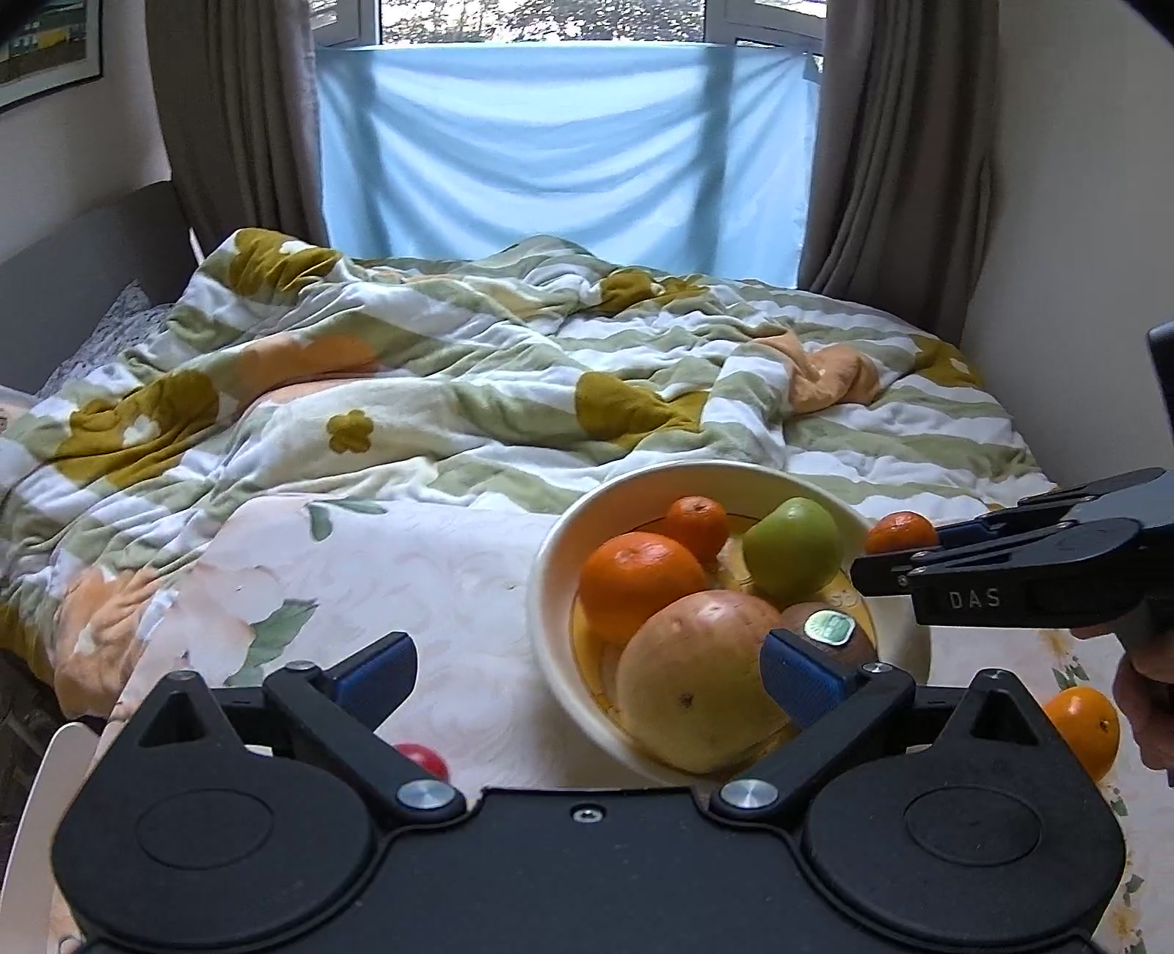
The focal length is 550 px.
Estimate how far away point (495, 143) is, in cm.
112.2
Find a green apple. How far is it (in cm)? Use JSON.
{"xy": [793, 547], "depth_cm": 24.7}
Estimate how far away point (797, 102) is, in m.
0.986
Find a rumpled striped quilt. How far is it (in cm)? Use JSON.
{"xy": [441, 382], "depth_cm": 66.9}
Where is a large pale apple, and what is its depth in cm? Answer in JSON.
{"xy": [698, 679], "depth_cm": 16.8}
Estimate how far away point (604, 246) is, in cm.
129.4
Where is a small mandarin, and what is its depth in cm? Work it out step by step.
Pixel: (698, 523)
Endpoints: (669, 508), (724, 542)
Size in pixels = √((724 − 669)² + (542 − 508)²) = 65 px
Real size ≈ 3.4 cm
Depth = focal length × real size / size in pixels = 550 × 3.4 / 65 = 28.8 cm
